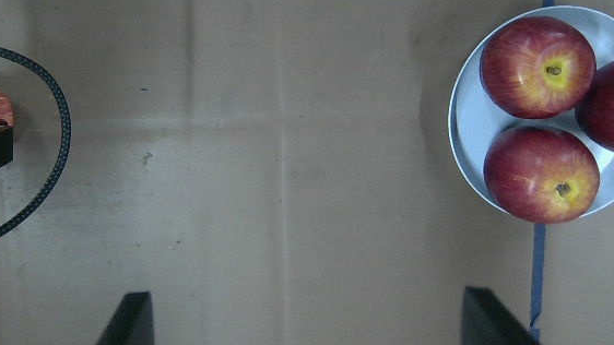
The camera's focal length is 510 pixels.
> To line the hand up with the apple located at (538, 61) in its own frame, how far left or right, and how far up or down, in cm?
right: 18.4 cm, up: 7.9 cm
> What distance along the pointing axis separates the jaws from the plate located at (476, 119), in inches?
11.1 in
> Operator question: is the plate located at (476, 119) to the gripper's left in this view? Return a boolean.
false
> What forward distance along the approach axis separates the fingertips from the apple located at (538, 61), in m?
0.220 m
